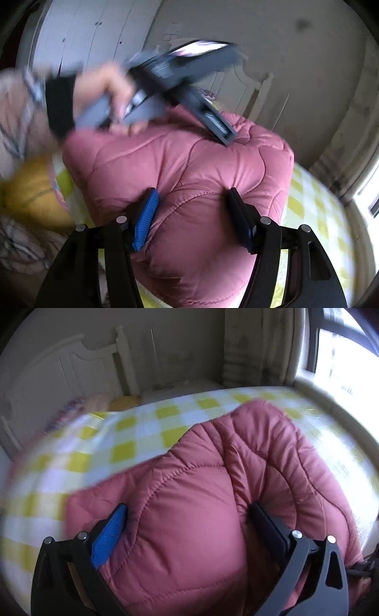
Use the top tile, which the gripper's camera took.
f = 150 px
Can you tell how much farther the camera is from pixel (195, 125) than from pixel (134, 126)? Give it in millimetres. about 27 mm
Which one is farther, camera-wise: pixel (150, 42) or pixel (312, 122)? pixel (150, 42)
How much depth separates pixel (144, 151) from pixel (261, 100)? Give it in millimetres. about 1014 mm
